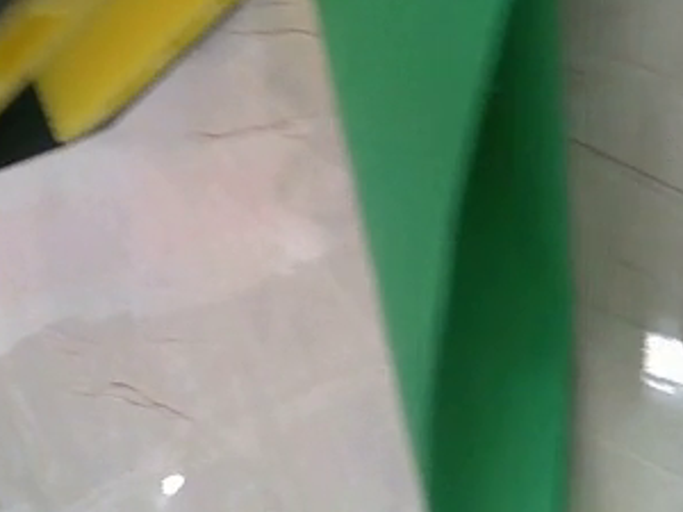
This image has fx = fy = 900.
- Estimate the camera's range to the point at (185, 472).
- roughly 0.197 m
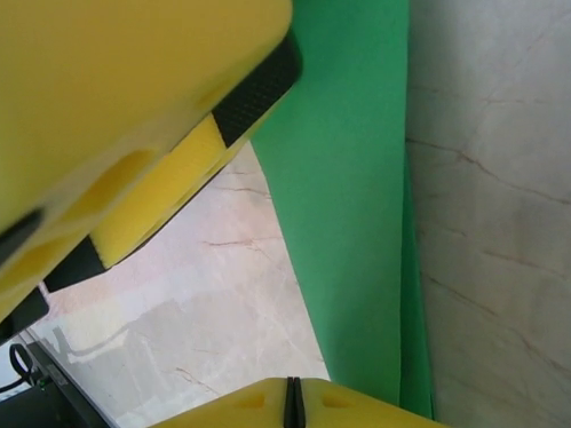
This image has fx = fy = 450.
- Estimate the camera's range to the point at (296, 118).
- roughly 0.096 m
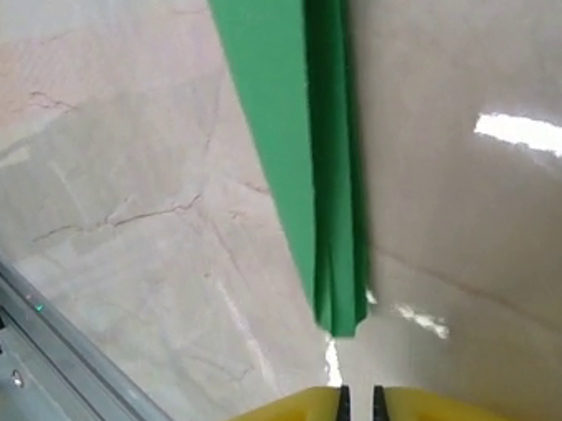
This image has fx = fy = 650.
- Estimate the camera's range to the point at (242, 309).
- roughly 0.135 m
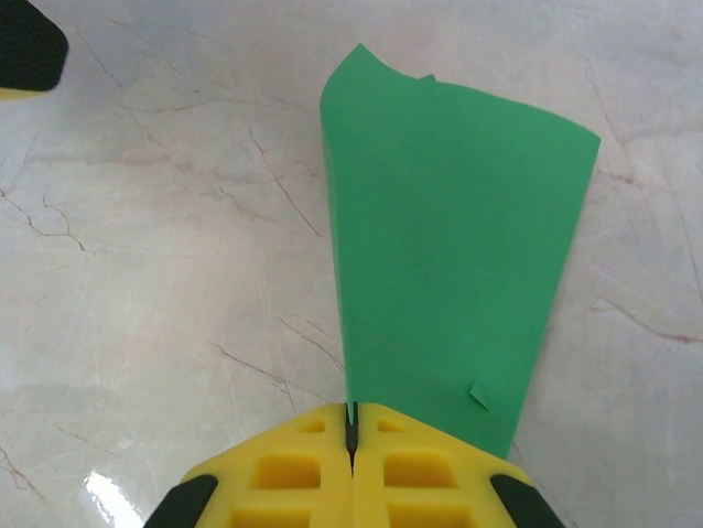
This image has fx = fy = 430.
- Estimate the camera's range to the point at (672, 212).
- roughly 0.139 m
